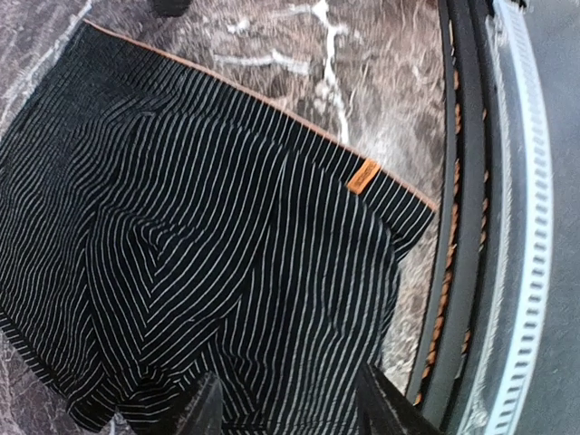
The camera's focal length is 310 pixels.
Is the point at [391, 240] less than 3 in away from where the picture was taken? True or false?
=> False.
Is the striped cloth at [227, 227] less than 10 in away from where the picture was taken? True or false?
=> True.
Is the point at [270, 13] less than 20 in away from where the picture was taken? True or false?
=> True.
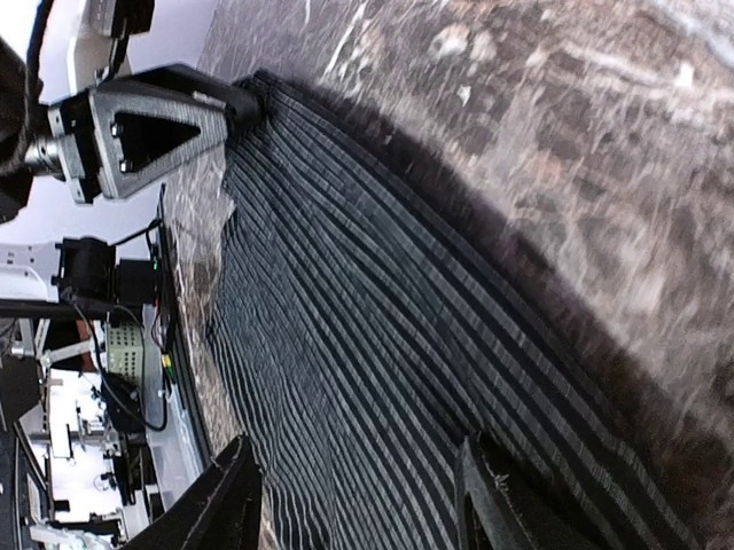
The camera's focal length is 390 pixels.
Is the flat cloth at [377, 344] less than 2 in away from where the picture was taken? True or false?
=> False.
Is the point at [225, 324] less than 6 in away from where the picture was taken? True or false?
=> False.
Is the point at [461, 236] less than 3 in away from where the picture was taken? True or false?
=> False.
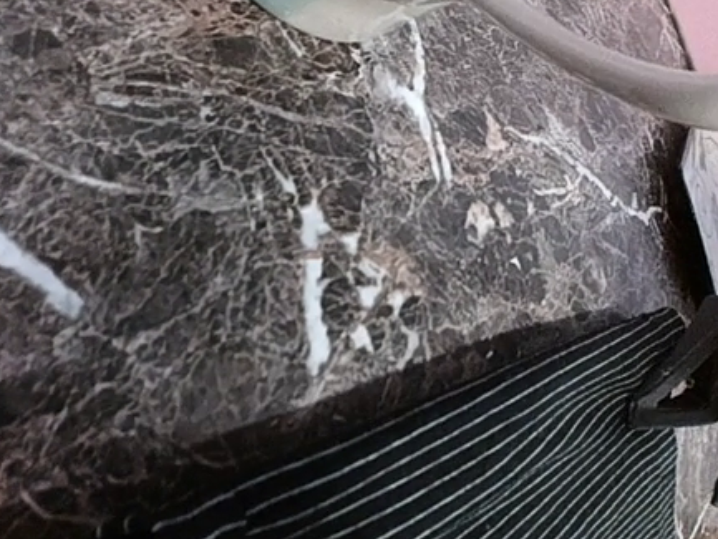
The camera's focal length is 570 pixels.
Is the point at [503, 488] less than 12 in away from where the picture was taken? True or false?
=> True.
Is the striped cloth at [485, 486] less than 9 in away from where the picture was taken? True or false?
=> True.
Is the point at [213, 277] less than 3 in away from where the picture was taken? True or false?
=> False.
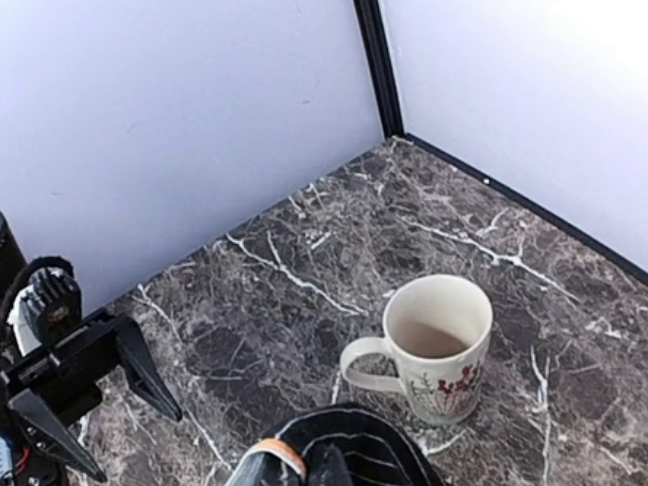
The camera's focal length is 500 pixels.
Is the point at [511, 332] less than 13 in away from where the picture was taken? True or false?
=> False.
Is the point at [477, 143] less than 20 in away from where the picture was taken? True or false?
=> False.
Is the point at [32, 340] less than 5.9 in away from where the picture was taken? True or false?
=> False.
